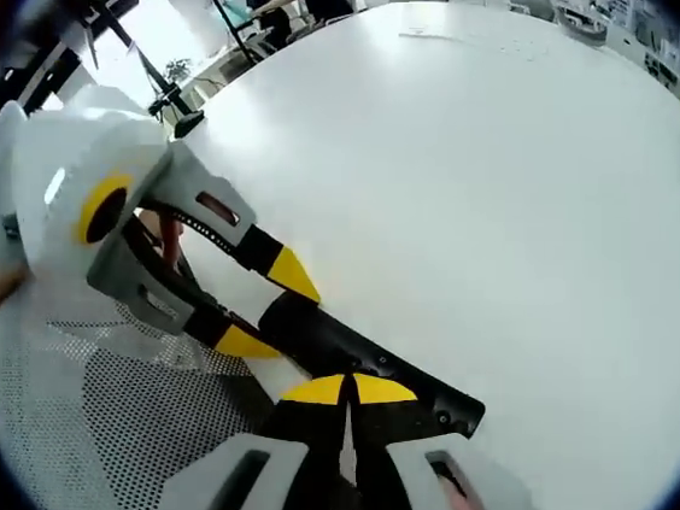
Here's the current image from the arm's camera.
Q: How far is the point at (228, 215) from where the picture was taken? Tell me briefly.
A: Roughly 12.6 cm.
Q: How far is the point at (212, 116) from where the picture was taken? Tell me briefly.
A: Roughly 50.0 cm.
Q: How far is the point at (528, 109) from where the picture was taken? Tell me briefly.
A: Roughly 19.3 cm.
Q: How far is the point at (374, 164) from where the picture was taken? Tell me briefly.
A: Roughly 22.3 cm.
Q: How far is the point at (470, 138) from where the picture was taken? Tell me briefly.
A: Roughly 20.0 cm.
